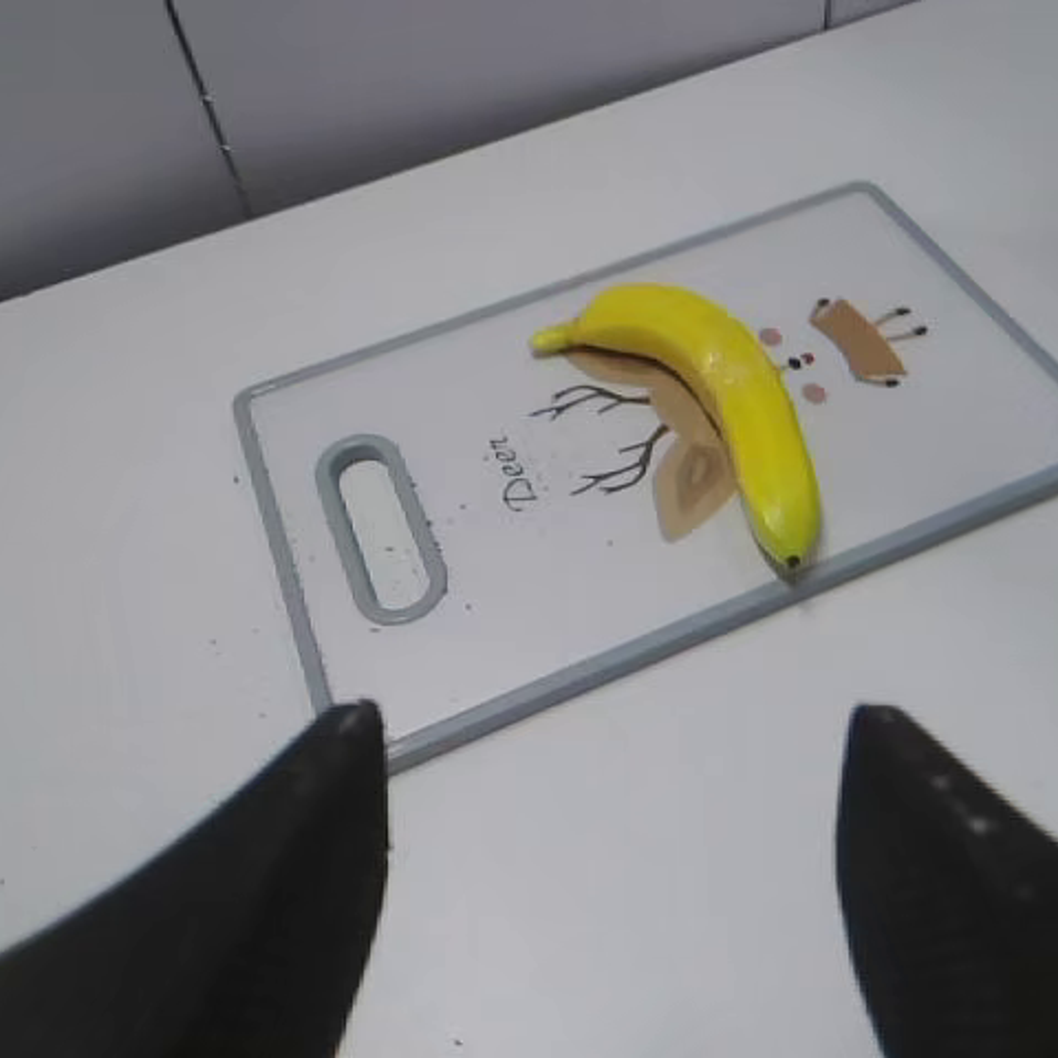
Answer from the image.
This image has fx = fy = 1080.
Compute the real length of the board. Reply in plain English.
A ruler laid along the board would read about 36.5 centimetres.
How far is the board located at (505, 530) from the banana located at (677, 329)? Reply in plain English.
distance from the board located at (505, 530) to the banana located at (677, 329) is roughly 12.3 centimetres
